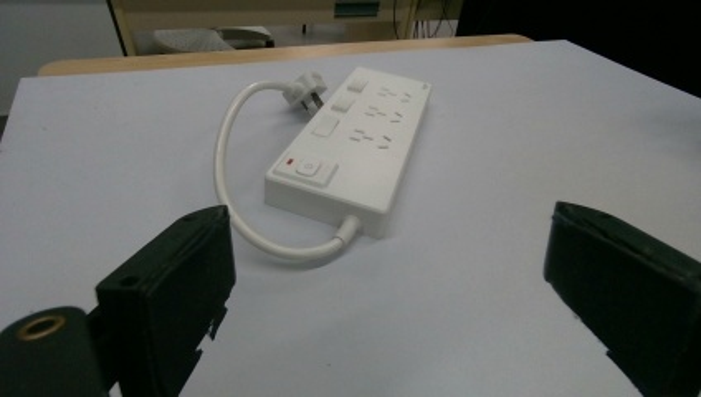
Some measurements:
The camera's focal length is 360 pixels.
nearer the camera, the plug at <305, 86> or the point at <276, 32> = plug at <305, 86>
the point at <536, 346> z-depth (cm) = 19.4
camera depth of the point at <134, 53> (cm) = 125.1
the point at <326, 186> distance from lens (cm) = 23.6
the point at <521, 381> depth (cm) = 17.9
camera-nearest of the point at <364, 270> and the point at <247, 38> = point at <364, 270>
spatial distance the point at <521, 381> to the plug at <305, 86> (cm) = 27.2
